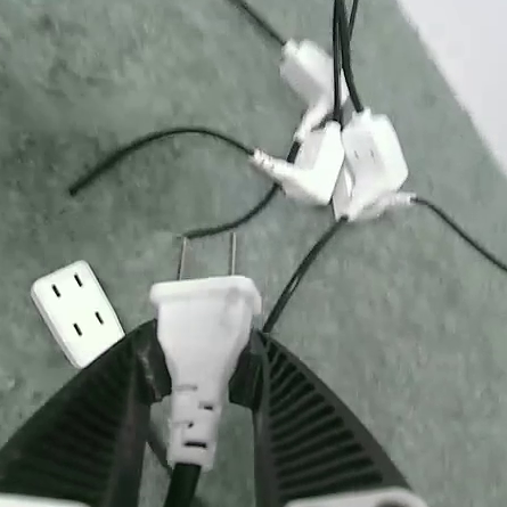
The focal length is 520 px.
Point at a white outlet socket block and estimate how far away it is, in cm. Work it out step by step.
Position in the image: (78, 312)
Opposite edges: (49, 329), (107, 297)
Apparent size = sqrt((107 - 49)**2 + (329 - 297)**2) = 66 px
Actual size ~ 3.2 cm
Distance = focal length * actual size / apparent size = 520 * 3.2 / 66 = 25.2 cm
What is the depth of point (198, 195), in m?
0.329
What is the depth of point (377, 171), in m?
0.337
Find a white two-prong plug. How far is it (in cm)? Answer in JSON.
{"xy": [204, 312], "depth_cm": 12.6}
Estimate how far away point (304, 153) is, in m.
0.353
